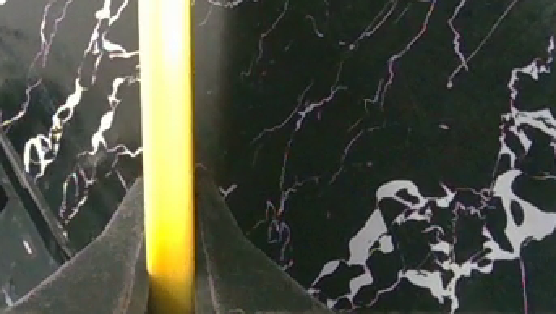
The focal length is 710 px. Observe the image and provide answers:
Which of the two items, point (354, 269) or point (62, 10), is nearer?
point (354, 269)

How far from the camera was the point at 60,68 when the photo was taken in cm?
44.9

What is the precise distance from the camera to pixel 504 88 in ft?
0.935

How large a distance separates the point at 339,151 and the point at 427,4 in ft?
0.254

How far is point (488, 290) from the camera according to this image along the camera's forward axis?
0.301m

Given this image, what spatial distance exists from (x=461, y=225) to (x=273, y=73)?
4.43 inches

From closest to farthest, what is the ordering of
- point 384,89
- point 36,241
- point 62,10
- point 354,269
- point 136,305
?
point 136,305 < point 384,89 < point 354,269 < point 62,10 < point 36,241

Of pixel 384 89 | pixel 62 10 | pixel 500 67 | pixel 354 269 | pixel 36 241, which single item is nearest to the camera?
pixel 500 67

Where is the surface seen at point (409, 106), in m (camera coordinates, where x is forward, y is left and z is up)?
(0.309, -0.055, 0.022)

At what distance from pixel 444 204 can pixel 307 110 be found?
0.076m

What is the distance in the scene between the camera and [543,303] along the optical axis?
289mm

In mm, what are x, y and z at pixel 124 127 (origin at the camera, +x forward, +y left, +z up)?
(418, 94, 18)

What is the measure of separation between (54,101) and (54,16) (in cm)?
5.6

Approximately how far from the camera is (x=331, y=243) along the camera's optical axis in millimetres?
342

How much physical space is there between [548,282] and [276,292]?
8.87 inches

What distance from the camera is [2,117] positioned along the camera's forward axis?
1.627 ft

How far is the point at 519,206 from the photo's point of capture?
289 millimetres

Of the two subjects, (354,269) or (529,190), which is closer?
(529,190)

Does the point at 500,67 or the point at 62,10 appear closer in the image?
the point at 500,67

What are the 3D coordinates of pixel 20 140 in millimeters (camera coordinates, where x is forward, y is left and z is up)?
(485, 185, 12)

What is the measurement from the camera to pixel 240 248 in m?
0.103

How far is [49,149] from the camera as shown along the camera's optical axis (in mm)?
466

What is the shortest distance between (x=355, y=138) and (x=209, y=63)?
3.69 inches
